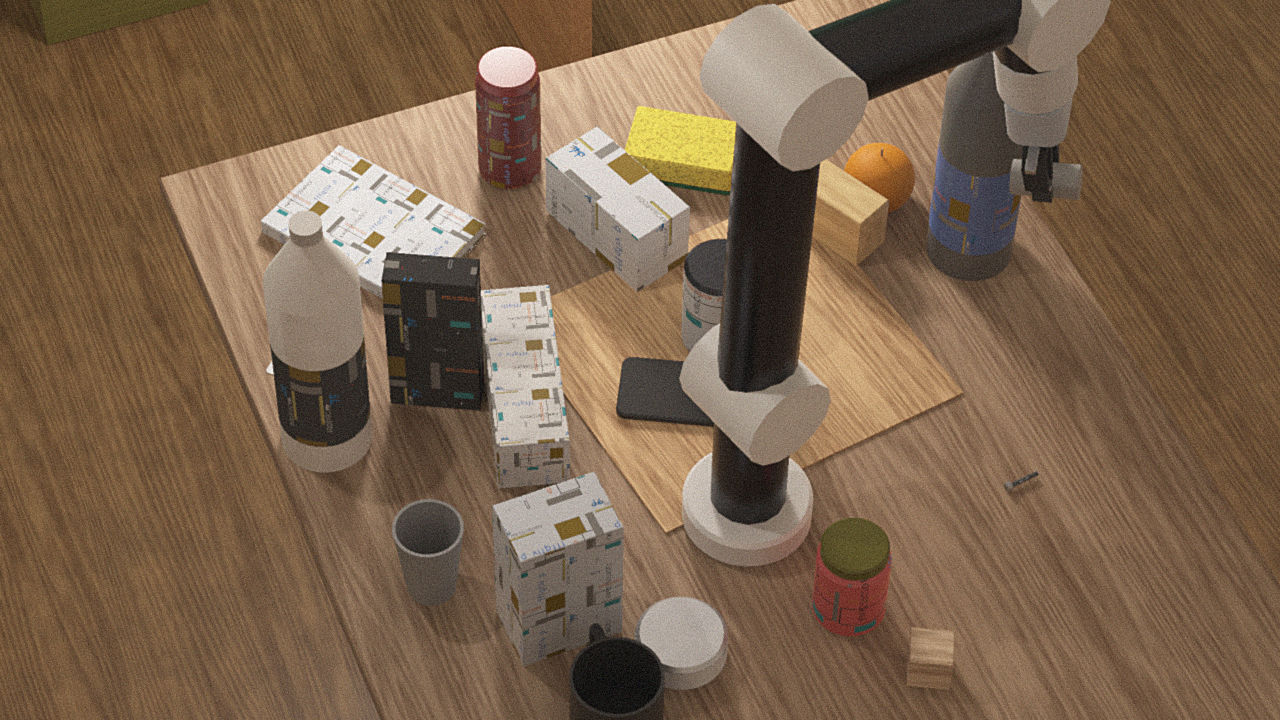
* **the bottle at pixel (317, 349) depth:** 2.91 m
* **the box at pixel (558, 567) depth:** 2.82 m
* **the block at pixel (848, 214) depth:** 3.18 m
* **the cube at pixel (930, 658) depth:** 2.88 m
